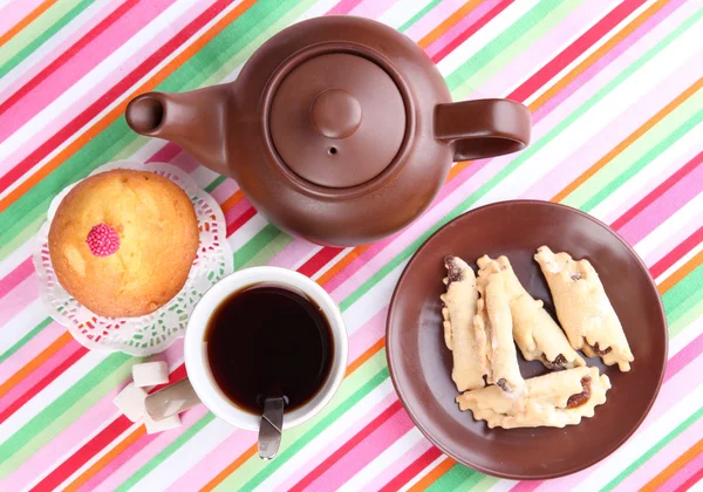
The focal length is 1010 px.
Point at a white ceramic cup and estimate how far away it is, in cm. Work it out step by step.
Position in the image: (203, 367)
Endpoints: (147, 409), (334, 303)
Size in pixels = √((334 − 147)² + (409 − 303)²) = 215 px
Actual size ≈ 11.9 cm
Distance from the camera = focal length × actual size / size in pixels = 1010 × 11.9 / 215 = 55.9 cm
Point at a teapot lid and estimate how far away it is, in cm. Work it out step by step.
Position in the image: (338, 120)
Endpoints: (271, 129), (404, 110)
Size in pixels = √((404 − 271)² + (129 − 110)²) = 134 px
Actual size ≈ 6.6 cm
Distance from the camera = focal length × actual size / size in pixels = 1010 × 6.6 / 134 = 49.7 cm
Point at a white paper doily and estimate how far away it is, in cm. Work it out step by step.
Position in the image: (169, 313)
Endpoints: (68, 329), (223, 217)
Size in pixels = √((223 − 68)² + (329 − 217)²) = 191 px
Actual size ≈ 11.7 cm
Distance from the camera = focal length × actual size / size in pixels = 1010 × 11.7 / 191 = 61.9 cm
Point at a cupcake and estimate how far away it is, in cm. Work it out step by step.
Position in the image: (123, 241)
Endpoints: (67, 291), (183, 191)
Size in pixels = √((183 − 67)² + (291 − 191)²) = 153 px
Actual size ≈ 8.6 cm
Distance from the camera = focal length × actual size / size in pixels = 1010 × 8.6 / 153 = 56.8 cm
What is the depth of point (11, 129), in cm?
62.6
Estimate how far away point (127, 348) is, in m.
0.615
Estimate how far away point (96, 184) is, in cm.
56.9
